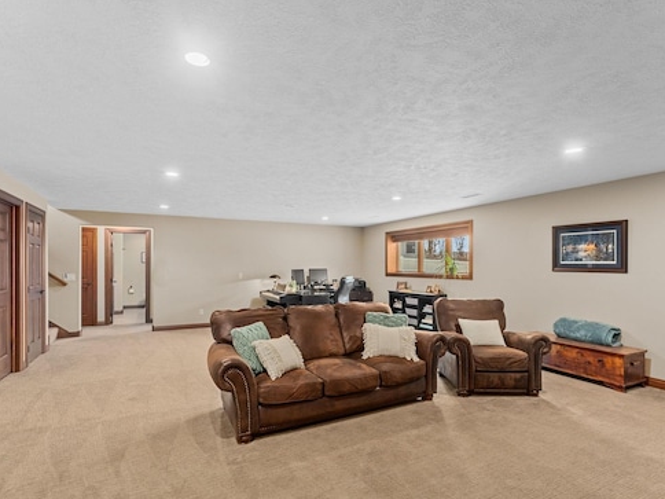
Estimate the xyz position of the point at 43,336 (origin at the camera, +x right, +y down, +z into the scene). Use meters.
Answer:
(-4.31, 1.30, 5.32)

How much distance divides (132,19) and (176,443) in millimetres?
2663

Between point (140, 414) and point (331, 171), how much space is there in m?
2.99

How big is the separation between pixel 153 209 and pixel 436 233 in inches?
208

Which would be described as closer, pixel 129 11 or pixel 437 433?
pixel 129 11

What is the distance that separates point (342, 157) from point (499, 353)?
99.9 inches

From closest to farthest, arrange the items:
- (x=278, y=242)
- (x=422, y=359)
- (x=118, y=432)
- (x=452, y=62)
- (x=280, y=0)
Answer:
(x=280, y=0) → (x=452, y=62) → (x=118, y=432) → (x=422, y=359) → (x=278, y=242)

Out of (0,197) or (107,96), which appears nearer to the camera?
(107,96)

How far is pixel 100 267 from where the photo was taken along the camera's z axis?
7860 millimetres

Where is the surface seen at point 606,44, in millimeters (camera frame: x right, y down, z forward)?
(1265, -941, 1770)

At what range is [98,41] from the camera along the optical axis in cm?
170

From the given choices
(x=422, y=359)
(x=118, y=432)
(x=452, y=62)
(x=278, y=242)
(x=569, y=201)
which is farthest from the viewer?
(x=278, y=242)

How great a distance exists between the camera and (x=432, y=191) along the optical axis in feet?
16.6

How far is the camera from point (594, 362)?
4.10m

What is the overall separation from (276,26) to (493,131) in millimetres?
1918

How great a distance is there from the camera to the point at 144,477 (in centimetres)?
222

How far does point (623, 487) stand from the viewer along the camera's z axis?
7.14 feet

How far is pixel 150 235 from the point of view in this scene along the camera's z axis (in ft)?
24.8

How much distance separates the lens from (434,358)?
355cm

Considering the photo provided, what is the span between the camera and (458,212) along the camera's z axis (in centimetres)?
663

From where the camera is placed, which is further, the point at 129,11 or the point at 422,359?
the point at 422,359

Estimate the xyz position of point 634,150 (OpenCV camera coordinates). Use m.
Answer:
(2.65, -0.86, 3.33)

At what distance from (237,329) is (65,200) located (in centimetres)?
418
